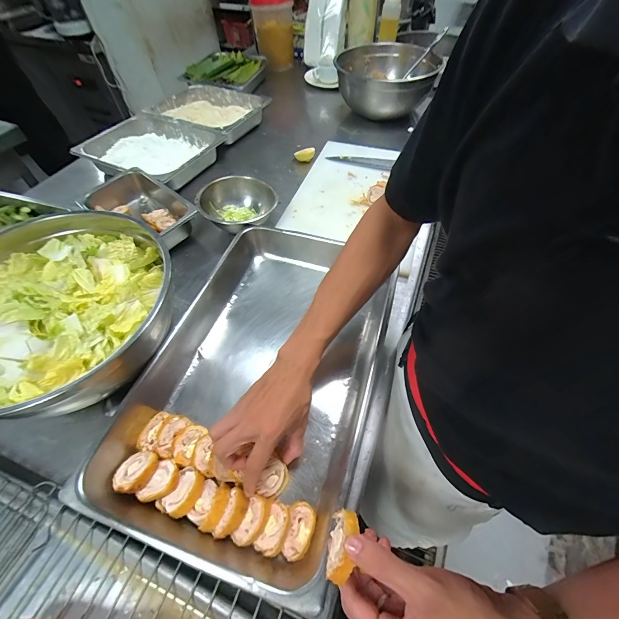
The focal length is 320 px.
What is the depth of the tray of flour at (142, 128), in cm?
87.7
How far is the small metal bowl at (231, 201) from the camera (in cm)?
69.6
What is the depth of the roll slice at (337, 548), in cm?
29.0
